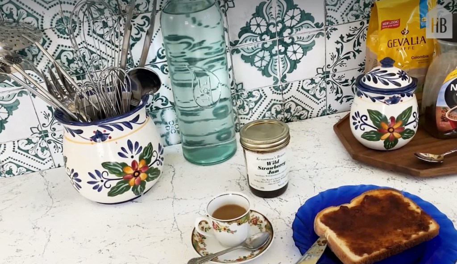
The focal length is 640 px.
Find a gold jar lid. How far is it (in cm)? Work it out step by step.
Position in the image: (264, 135)
Endpoints: (240, 136), (289, 133)
Size in the image = √((289 − 240)² + (136 − 133)²) = 49 px
Physical size ≈ 7.3 cm
Depth = focal length × physical size / size in the image = 640 × 7.3 / 49 = 95.3 cm
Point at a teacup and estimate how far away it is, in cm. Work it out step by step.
Position in the image: (227, 219)
Endpoints: (216, 239), (240, 192)
Size in the image = √((240 − 216)² + (239 − 192)²) = 53 px
Physical size ≈ 7.2 cm
Depth = focal length × physical size / size in the image = 640 × 7.2 / 53 = 86.9 cm
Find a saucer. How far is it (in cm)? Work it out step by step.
Position in the image: (237, 253)
Endpoints: (194, 249), (273, 232)
Size in the image = √((273 − 194)² + (249 − 232)²) = 81 px
Physical size ≈ 11.2 cm
Depth = focal length × physical size / size in the image = 640 × 11.2 / 81 = 88.5 cm
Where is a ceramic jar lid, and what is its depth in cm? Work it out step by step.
Position in the image: (387, 78)
Endpoints: (361, 77), (416, 80)
Size in the image = √((416 − 361)² + (80 − 77)²) = 55 px
Physical size ≈ 8.5 cm
Depth = focal length × physical size / size in the image = 640 × 8.5 / 55 = 98.9 cm
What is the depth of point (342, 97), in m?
1.176
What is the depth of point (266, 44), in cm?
109.1
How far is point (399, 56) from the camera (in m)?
1.074
